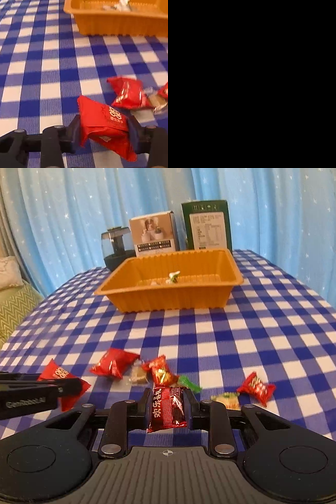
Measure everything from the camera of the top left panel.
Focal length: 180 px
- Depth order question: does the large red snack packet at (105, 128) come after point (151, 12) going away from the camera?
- nope
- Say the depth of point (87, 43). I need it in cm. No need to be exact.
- The depth is 32 cm.
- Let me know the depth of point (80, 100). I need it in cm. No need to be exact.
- 15 cm from the camera.
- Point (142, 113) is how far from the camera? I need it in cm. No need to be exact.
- 22 cm or so.
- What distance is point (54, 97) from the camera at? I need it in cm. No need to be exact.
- Roughly 24 cm.
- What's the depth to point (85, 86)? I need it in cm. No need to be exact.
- Its depth is about 25 cm.
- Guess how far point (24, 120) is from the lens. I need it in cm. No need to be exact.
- Somewhere near 21 cm.
